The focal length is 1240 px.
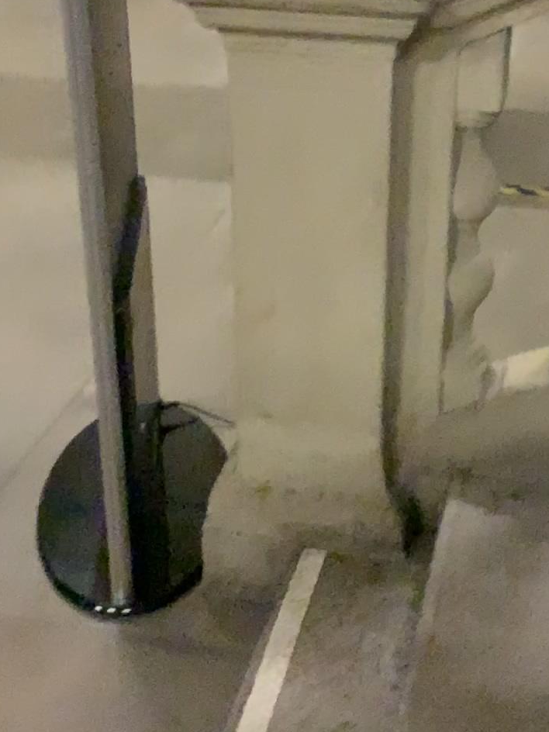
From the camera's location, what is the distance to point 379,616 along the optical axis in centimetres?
235

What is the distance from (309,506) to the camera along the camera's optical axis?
2.55 meters

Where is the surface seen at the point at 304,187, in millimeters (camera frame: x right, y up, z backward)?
(53, 323, -2224)

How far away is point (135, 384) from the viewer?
2495mm

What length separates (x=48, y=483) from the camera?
2.93 m

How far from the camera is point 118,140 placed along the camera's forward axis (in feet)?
9.36

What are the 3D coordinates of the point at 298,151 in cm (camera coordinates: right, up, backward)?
(4, 38, -219)

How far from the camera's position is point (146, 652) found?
8.21 feet

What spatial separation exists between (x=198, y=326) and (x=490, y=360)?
1068 millimetres

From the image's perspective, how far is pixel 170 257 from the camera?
152 inches

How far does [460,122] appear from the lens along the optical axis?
85.8 inches

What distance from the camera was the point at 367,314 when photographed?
7.66 feet

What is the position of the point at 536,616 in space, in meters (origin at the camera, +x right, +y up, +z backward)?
(0.44, -0.42, -2.10)
